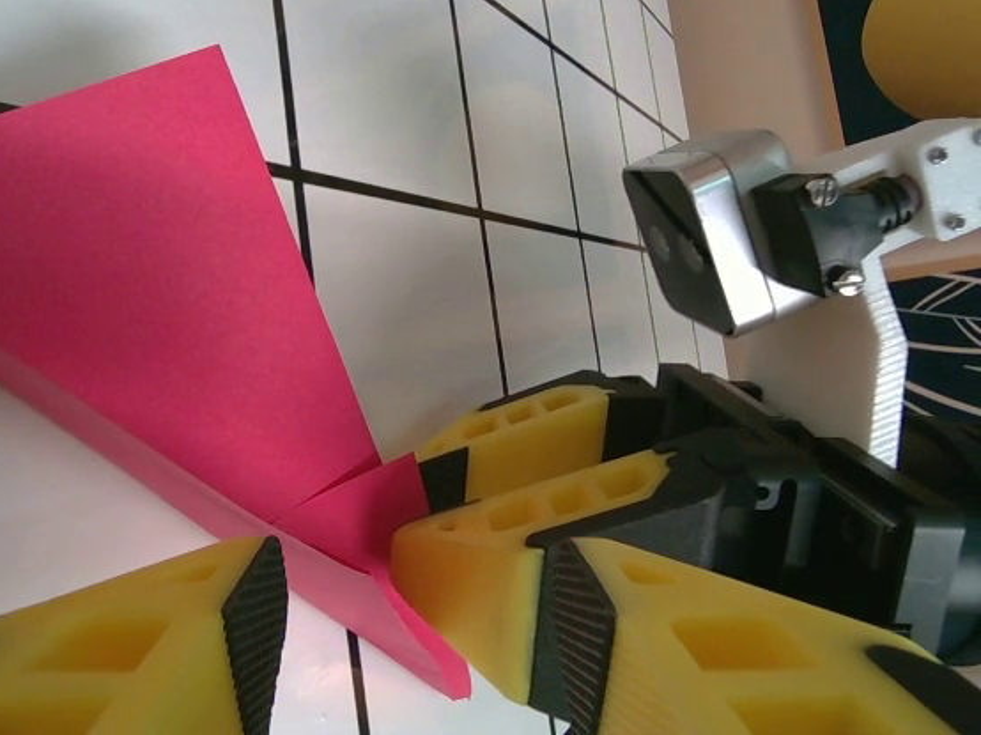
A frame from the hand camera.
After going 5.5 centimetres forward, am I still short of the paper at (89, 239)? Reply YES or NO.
NO

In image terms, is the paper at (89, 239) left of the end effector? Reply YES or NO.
YES

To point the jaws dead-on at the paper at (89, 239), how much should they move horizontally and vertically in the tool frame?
left by 5.7 centimetres; up by 3.0 centimetres

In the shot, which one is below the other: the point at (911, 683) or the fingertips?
the point at (911, 683)

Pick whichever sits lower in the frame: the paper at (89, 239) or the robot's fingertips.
the robot's fingertips

